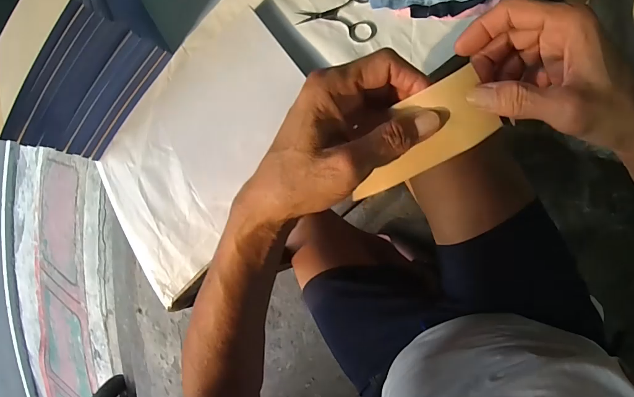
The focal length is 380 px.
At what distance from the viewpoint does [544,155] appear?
0.901 metres

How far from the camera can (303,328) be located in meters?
1.155

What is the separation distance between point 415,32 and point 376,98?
0.134m

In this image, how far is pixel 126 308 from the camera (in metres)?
1.553

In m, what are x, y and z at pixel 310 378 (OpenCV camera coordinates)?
(-0.049, 0.583, 1.141)

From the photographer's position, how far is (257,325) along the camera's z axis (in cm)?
30.9

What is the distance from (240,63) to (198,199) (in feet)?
0.483

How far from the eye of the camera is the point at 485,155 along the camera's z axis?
1.160 ft

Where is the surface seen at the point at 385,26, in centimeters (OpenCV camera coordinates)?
(6.0, -16.5, 33.2)

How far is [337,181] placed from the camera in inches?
8.37

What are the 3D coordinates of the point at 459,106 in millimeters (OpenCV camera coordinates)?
(84, -55, 209)

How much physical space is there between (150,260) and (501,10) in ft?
1.398

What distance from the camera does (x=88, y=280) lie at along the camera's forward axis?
2.117 meters

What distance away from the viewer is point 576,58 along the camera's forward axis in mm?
163

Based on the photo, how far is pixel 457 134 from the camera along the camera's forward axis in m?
0.219

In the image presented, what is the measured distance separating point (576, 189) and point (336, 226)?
0.720 metres
